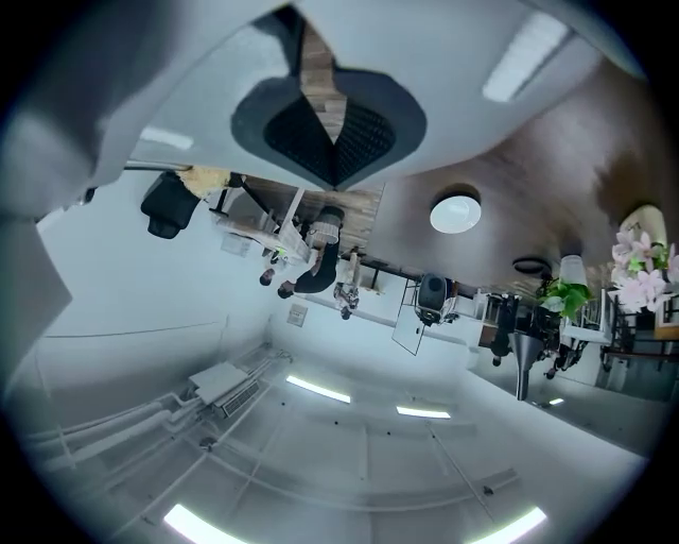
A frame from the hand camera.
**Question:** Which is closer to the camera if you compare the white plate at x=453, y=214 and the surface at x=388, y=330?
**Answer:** The white plate at x=453, y=214.

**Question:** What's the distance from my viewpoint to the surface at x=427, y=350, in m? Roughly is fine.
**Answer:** 3.6 metres.

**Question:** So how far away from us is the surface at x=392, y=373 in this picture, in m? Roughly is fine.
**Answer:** 3.5 metres.

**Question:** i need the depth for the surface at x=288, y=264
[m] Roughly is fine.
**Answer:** 2.5 metres.

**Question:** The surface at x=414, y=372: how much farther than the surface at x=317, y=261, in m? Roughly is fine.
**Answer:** 1.1 metres.

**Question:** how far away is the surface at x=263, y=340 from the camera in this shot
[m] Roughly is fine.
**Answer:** 3.9 metres.

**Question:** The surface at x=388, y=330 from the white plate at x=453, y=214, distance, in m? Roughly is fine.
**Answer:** 3.9 metres.

